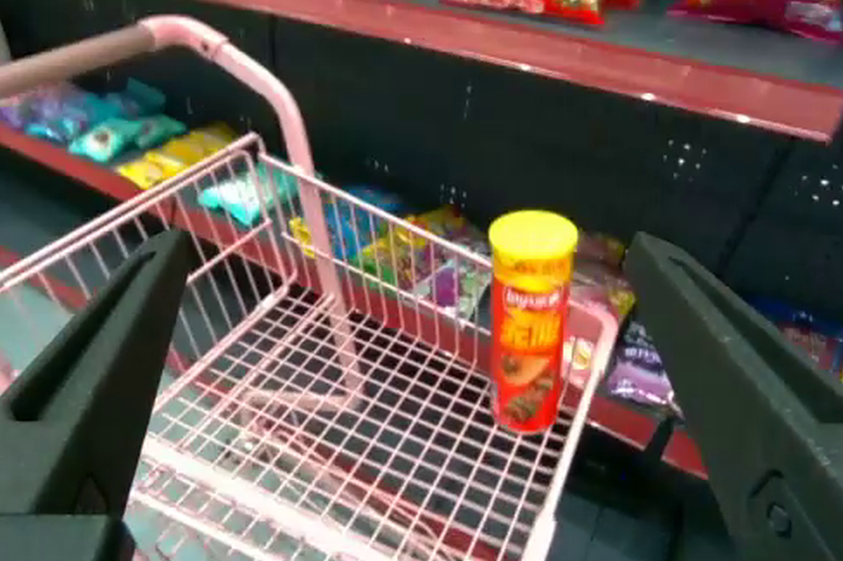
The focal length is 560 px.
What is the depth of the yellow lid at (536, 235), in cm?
43.3
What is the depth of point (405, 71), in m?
0.933
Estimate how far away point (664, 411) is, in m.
0.673
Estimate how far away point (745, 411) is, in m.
0.087
